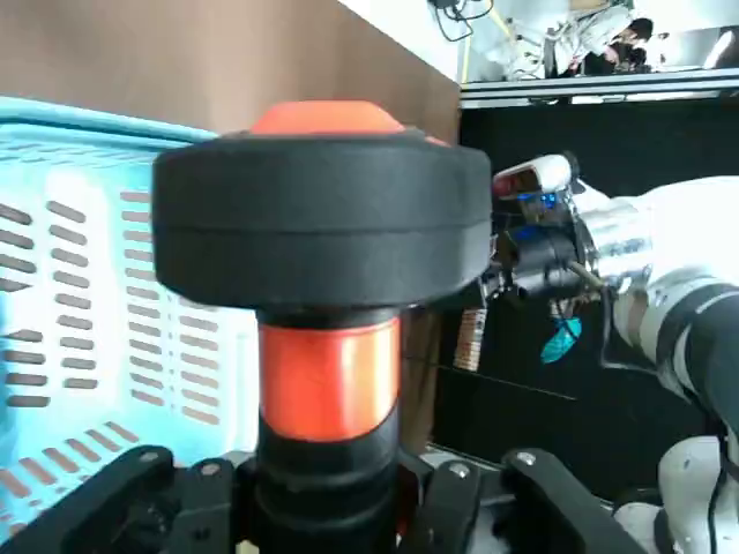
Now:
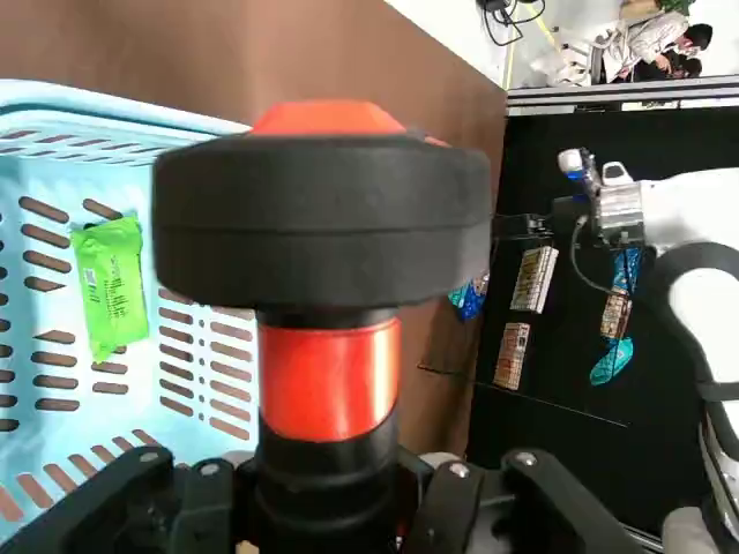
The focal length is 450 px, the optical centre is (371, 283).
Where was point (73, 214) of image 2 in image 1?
[36, 215]
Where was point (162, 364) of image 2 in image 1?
[131, 358]
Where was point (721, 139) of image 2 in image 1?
[654, 131]
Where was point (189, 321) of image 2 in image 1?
[157, 315]
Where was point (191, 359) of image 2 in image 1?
[160, 352]
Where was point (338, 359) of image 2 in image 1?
moved
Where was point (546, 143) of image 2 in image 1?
[501, 135]
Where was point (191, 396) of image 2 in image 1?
[161, 387]
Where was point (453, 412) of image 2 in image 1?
[417, 395]
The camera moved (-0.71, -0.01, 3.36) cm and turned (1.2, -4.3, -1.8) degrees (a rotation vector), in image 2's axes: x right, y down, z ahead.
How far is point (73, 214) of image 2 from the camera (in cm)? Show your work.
In image 1: (36, 215)
Lens distortion: small
Corrected for the turn = (36, 215) rotated by (-1.2, 4.3, 1.8) degrees = (89, 218)
Shift in x = 89 - 73 = 16 px
Pixels from centre = 89 - 371 = -282 px
Depth = (focal length * move right - pixels from centre * move ahead) / shift = (450 * (-0.71) - (-282) * 3.36) / 16 = (-319.5 - (-947.52)) / 16 = 628.02 / 16 = 39.3 cm
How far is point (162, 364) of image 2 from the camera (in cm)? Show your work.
In image 1: (131, 358)
Lens distortion: small
Corrected for the turn = (131, 358) rotated by (-1.2, 4.3, 1.8) degrees = (170, 358)
Shift in x = 170 - 162 = 8 px, too small to triangulate
Depth by eye: about 46.4 cm
